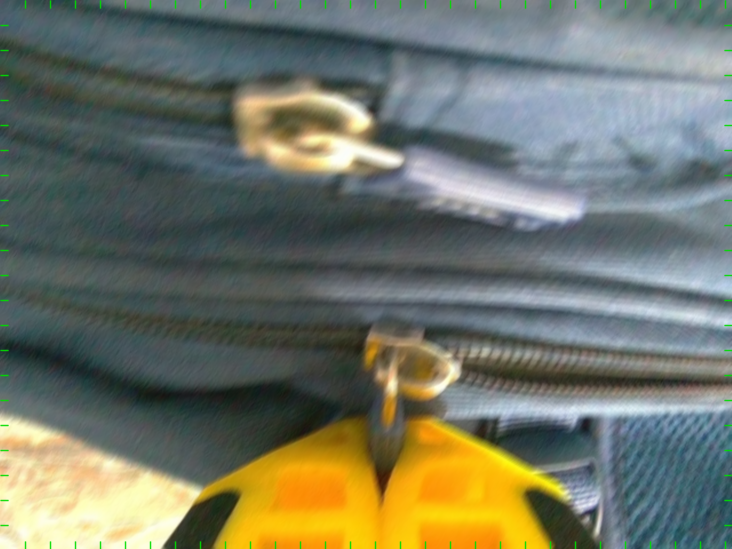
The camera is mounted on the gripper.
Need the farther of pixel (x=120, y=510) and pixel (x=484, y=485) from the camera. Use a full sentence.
In terms of distance to the camera, between pixel (x=120, y=510) and pixel (x=484, y=485) the larger belongs to pixel (x=120, y=510).
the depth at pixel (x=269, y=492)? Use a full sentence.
The z-distance from the camera to pixel (x=269, y=492) is 64 mm.
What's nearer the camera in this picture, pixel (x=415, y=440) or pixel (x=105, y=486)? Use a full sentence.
Comparing pixel (x=415, y=440) with pixel (x=105, y=486), the nearer to the camera is pixel (x=415, y=440).
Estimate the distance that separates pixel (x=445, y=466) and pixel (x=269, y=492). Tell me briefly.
Straight-line distance, pixel (x=445, y=466) to pixel (x=269, y=492): 27 mm.
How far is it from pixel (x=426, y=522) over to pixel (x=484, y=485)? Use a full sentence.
The real-world distance between pixel (x=426, y=522) and pixel (x=484, y=485) is approximately 12 mm.
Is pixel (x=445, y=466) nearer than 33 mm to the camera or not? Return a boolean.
False
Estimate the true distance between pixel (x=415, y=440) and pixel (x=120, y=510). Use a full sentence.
The distance separating pixel (x=415, y=440) and pixel (x=120, y=510) is roughly 156 mm.
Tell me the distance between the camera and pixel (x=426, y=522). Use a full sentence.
The photo places pixel (x=426, y=522) at a depth of 57 mm.
